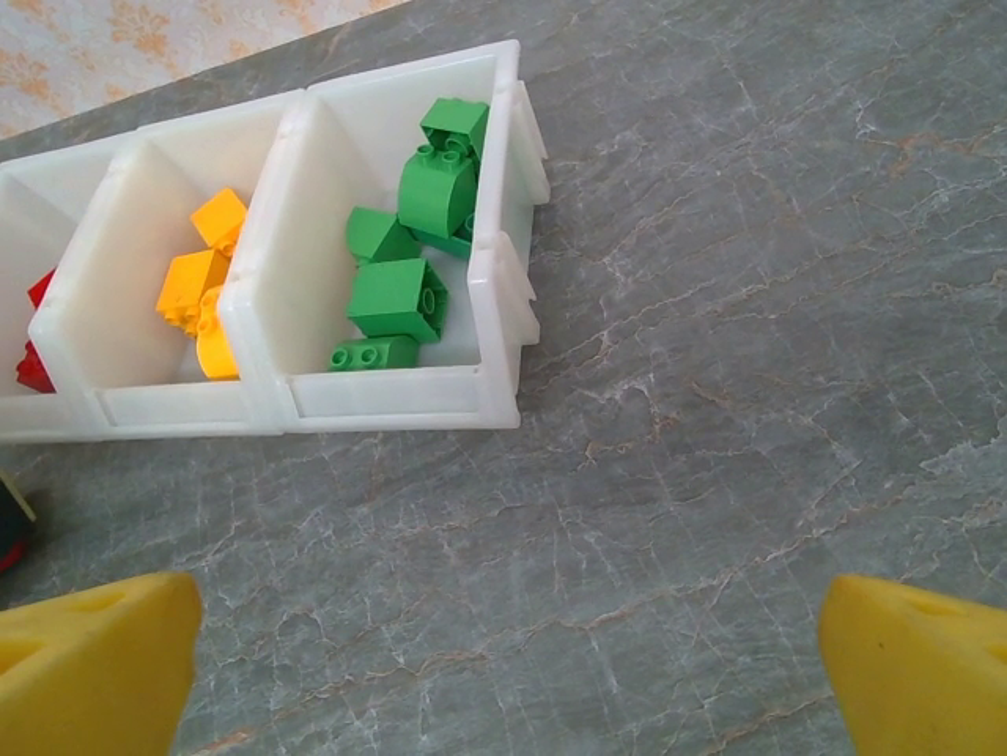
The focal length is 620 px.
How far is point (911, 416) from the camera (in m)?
0.24
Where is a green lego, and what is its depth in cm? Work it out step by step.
Position in the image: (400, 298)
Edges: (353, 292), (445, 303)
Span in pixels = sqrt((445 - 353)^2 + (303 - 292)^2) = 93 px
Actual span: about 4.7 cm
Distance = focal length * actual span / span in pixels = 620 * 4.7 / 93 = 31.3 cm
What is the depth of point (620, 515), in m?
0.26
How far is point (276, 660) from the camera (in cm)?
27.6
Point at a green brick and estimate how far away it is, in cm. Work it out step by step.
Position in the image: (438, 180)
Edges: (428, 232), (448, 152)
Span in pixels = sqrt((448 - 428)^2 + (232 - 152)^2) = 82 px
Actual span: about 4.1 cm
Distance = focal length * actual span / span in pixels = 620 * 4.1 / 82 = 31.0 cm
